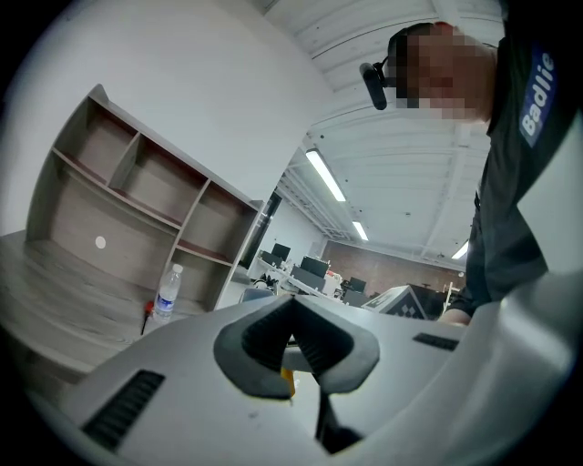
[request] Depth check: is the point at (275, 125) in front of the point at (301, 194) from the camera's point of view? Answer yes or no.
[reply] Yes.
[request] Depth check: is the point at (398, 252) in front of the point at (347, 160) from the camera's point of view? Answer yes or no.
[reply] No.
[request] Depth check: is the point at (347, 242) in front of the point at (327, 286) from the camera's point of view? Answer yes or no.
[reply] No.
